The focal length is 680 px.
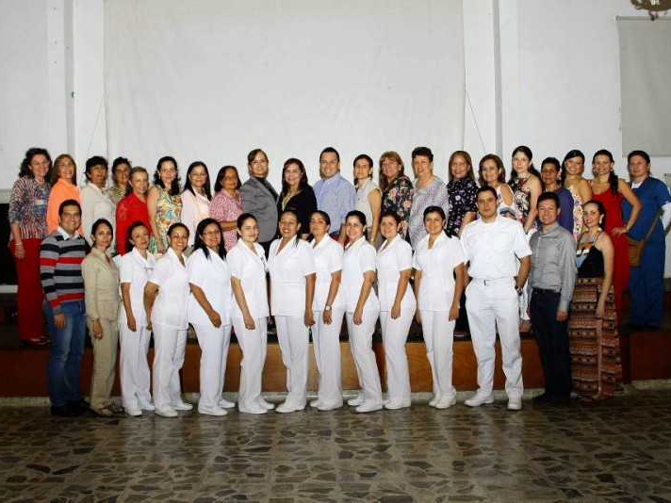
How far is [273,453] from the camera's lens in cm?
389

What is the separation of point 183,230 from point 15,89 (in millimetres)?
4523

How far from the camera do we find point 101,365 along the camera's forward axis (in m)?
4.86

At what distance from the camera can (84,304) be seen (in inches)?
193

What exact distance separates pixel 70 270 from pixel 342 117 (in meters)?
3.95

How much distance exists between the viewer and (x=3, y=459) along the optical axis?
387 centimetres

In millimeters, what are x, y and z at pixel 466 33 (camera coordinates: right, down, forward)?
(1542, -2579, 8083)

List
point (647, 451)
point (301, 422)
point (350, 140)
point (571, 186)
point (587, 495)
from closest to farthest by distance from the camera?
point (587, 495) → point (647, 451) → point (301, 422) → point (571, 186) → point (350, 140)

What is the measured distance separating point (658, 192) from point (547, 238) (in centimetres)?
142

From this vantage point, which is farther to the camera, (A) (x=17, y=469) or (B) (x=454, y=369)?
(B) (x=454, y=369)

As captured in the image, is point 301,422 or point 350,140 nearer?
point 301,422

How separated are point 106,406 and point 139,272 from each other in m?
0.99

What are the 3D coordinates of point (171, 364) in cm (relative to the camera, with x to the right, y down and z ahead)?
(-118, 81, 484)

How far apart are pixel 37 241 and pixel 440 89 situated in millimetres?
4643

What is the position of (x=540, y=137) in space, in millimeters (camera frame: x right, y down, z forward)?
(2386, -1333, 7981)

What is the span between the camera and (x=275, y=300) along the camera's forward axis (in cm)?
490

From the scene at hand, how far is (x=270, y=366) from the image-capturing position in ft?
17.1

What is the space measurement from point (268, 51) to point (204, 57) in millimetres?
734

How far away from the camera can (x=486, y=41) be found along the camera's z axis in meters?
8.07

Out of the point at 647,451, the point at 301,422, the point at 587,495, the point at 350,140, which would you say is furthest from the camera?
the point at 350,140

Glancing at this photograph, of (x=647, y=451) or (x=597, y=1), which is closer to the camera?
(x=647, y=451)

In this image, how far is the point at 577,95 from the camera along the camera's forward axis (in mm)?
8018

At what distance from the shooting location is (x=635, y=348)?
530 centimetres
